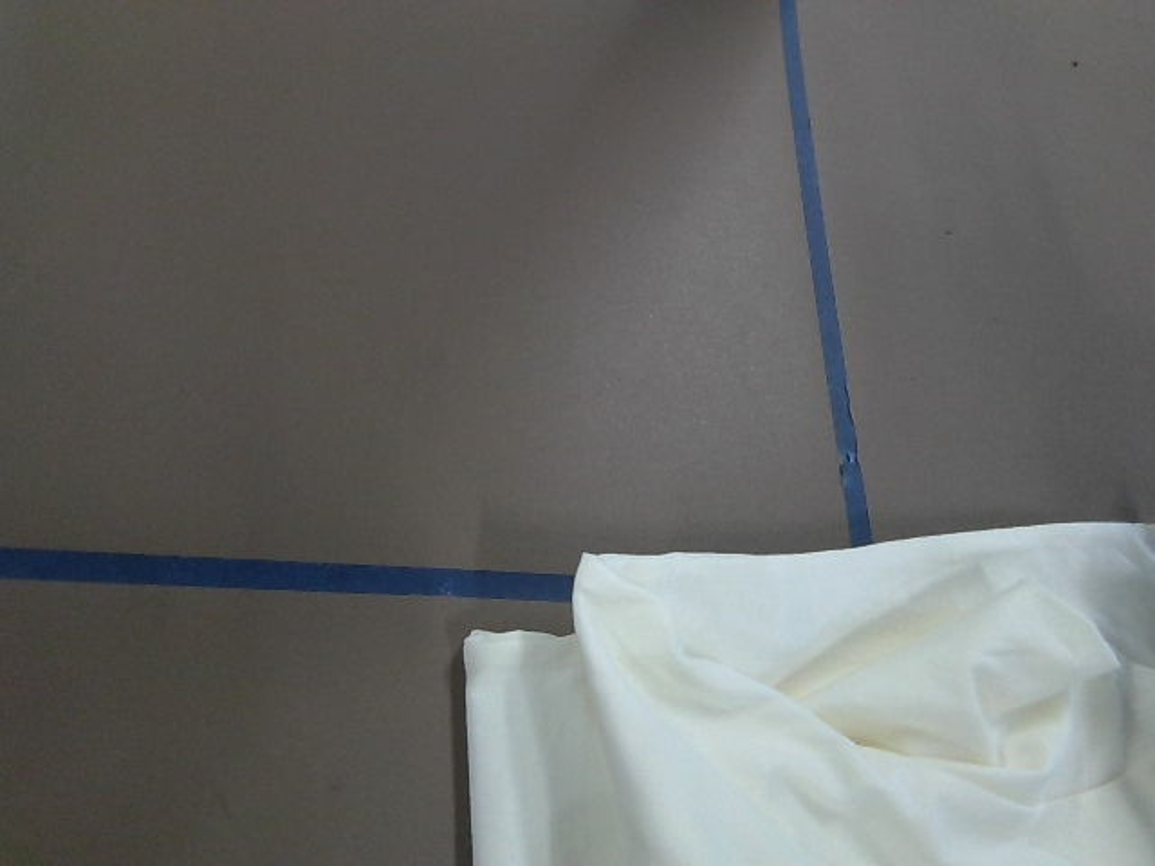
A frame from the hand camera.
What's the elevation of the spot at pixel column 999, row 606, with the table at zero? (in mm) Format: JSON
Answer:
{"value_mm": 19}
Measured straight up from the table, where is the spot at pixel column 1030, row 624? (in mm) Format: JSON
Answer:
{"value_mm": 21}
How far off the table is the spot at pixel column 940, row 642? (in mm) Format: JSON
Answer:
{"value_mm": 18}
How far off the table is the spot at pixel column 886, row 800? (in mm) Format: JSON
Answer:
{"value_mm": 17}
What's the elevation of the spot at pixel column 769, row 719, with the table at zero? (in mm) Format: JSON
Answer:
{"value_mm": 18}
